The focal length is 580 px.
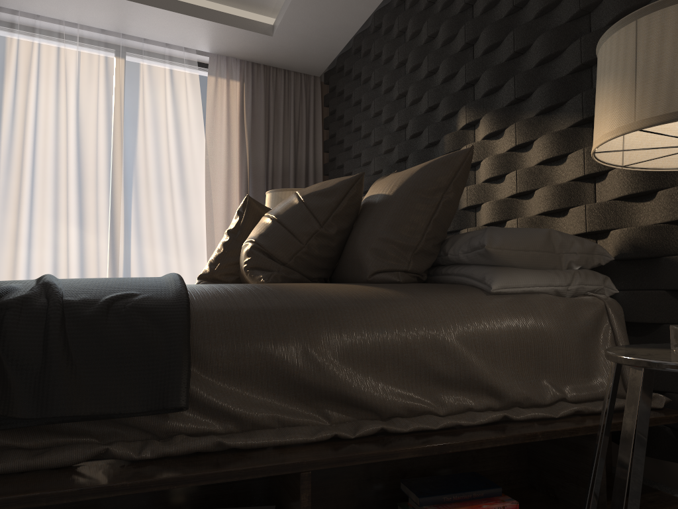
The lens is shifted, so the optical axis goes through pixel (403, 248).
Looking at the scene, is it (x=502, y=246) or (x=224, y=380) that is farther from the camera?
(x=502, y=246)

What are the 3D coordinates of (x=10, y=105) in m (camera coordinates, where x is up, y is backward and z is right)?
(0.96, -3.91, -2.64)

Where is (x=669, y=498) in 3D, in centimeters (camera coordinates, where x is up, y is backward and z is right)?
(-69, -161, 74)

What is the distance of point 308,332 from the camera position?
137 centimetres

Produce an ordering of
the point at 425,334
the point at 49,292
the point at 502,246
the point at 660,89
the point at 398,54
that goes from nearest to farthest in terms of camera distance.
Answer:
the point at 660,89 → the point at 49,292 → the point at 425,334 → the point at 502,246 → the point at 398,54

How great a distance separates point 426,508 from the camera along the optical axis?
1.37 m

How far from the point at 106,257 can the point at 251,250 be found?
2.73m

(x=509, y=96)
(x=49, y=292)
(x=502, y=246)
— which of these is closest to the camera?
(x=49, y=292)

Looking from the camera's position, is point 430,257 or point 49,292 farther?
point 430,257

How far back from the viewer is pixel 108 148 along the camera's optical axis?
423 centimetres

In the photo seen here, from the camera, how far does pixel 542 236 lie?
1.84 metres

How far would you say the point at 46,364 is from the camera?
1105 mm

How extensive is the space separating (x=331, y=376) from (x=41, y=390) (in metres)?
0.57

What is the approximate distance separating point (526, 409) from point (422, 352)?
32 centimetres

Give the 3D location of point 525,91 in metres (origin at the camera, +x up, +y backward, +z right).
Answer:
(0.64, -2.37, 0.50)

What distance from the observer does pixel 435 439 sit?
1.32 metres

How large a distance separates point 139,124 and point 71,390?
3666 mm

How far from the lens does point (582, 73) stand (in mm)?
2108

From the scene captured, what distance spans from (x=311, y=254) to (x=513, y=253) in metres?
0.71

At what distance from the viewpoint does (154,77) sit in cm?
441

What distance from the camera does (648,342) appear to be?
1799mm

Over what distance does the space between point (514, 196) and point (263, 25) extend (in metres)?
2.78

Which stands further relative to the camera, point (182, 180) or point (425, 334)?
point (182, 180)
